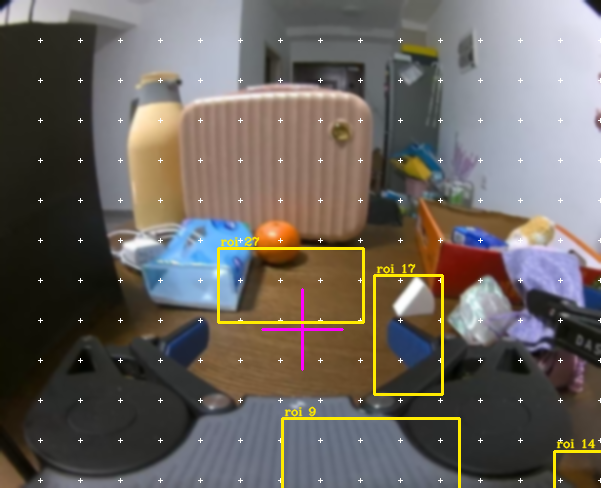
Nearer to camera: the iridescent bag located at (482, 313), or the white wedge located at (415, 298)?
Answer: The iridescent bag.
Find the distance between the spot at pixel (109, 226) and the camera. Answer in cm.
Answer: 275.1 cm.
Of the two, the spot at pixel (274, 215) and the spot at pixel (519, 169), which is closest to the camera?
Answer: The spot at pixel (274, 215).
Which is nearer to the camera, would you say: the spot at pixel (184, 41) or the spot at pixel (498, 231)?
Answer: The spot at pixel (498, 231).
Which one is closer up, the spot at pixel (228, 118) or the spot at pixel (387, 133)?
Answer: The spot at pixel (228, 118).
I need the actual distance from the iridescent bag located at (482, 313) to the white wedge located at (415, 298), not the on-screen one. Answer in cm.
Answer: 7.7 cm.
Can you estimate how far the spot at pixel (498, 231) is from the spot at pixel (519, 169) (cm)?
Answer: 110.5 cm.
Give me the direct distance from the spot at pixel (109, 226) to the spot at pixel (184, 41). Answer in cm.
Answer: 222.9 cm.
